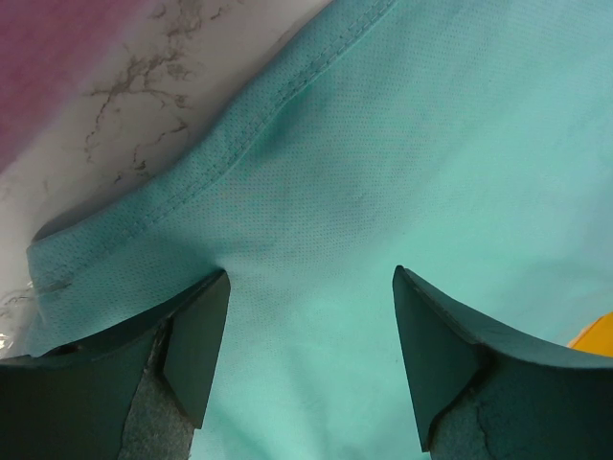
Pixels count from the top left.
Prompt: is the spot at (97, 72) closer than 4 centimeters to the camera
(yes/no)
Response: No.

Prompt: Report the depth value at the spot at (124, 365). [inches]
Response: Approx. 2.7 inches.

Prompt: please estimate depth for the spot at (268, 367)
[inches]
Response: Approx. 7.5 inches.

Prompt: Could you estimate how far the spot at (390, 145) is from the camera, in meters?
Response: Approx. 0.155 meters.

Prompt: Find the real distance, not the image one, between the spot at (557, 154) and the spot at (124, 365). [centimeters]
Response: Approx. 25.7 centimeters.

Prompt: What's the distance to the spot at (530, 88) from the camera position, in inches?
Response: Approx. 7.2 inches.

